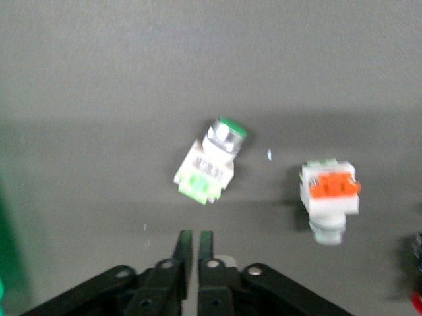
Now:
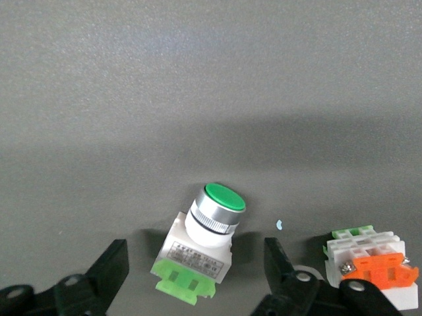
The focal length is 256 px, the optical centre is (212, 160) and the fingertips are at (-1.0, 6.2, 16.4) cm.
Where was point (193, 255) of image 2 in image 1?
[207, 166]
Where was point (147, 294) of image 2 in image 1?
[169, 200]
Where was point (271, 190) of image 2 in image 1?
[266, 128]
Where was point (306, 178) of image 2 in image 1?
[293, 121]
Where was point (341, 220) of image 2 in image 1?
[314, 154]
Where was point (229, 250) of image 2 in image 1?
[232, 166]
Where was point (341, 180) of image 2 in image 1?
[319, 126]
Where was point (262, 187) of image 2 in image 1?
[260, 125]
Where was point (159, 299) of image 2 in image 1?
[177, 204]
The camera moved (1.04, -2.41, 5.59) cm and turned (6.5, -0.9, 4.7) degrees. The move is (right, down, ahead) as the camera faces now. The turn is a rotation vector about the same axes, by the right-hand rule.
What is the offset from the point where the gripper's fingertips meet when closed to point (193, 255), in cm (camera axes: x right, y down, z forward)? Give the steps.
In image 1: (207, 166)
Lens distortion: small
With the camera's turn undone = (207, 166) rotated by (-6.5, 0.9, -4.7) degrees = (213, 195)
Shift in y = 195 - 255 = -60 px
Pixels from centre = 195 - 160 = 35 px
Depth = (focal length * move down - pixels from centre * move ahead) / shift = (256 * (-2.41) - 35 * 5.59) / (-60) = (-616.96 - 195.65) / (-60) = -812.61 / (-60) = 13.5 cm
Right of the camera = (x - centre x) * depth / focal length = (193 - 212) * 13.5 / 256 = -1.0 cm
Down from the camera = (y - centre y) * depth / focal length = (255 - 160) * 13.5 / 256 = 5.0 cm
From the fingertips = (right, down, depth) - fingertips = (-1.0, 5.0, 13.5) - (-1.0, 6.2, 16.4) = (0.0, -1.2, -2.9) cm
Between the fingers? maybe
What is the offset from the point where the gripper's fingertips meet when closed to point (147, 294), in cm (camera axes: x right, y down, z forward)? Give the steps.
In image 1: (169, 200)
Lens distortion: small
With the camera's turn undone = (169, 200) rotated by (-6.5, 0.9, -4.7) degrees = (177, 234)
Shift in y = 234 - 294 = -60 px
Pixels from centre = 234 - 160 = 74 px
Depth = (focal length * move down - pixels from centre * move ahead) / shift = (256 * (-2.41) - 74 * 5.59) / (-60) = (-616.96 - 413.66) / (-60) = -1030.62 / (-60) = 17.2 cm
Right of the camera = (x - centre x) * depth / focal length = (147 - 212) * 17.2 / 256 = -4.4 cm
Down from the camera = (y - centre y) * depth / focal length = (294 - 160) * 17.2 / 256 = 9.0 cm
From the fingertips = (right, down, depth) - fingertips = (-4.4, 9.0, 17.2) - (-1.0, 6.2, 16.4) = (-3.4, 2.8, 0.8) cm
Between the fingers? no
